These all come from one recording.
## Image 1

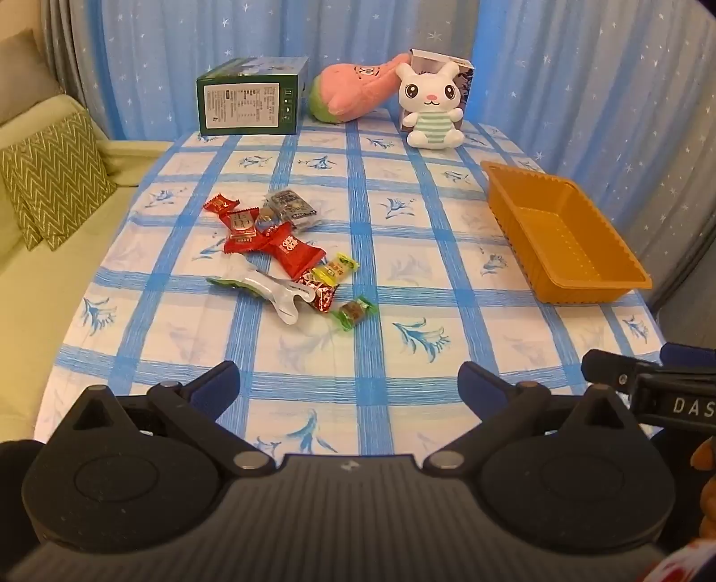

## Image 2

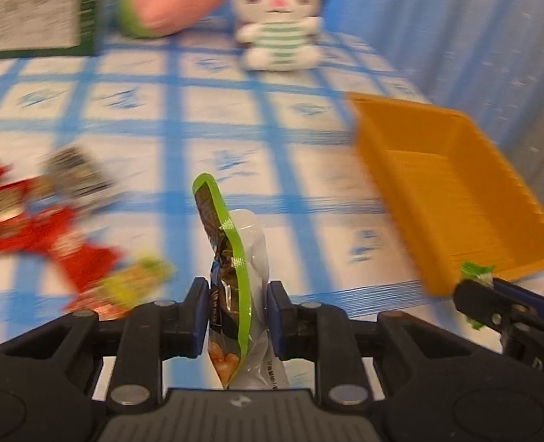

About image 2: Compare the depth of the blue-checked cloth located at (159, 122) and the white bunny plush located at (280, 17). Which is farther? the white bunny plush
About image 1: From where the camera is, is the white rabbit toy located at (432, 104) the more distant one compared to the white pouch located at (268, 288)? yes
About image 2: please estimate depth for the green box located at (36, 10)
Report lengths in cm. 39.0 centimetres
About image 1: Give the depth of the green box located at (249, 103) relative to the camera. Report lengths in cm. 56.4 centimetres
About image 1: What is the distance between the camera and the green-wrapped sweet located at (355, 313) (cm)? 32.7 centimetres
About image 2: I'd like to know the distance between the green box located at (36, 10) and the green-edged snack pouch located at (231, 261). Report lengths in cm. 51.4 centimetres
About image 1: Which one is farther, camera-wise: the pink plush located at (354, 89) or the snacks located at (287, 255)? the pink plush
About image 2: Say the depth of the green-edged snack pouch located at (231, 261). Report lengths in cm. 13.1 centimetres
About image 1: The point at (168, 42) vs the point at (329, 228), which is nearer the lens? the point at (329, 228)
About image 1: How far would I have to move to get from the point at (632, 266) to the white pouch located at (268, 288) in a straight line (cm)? 50.6 centimetres
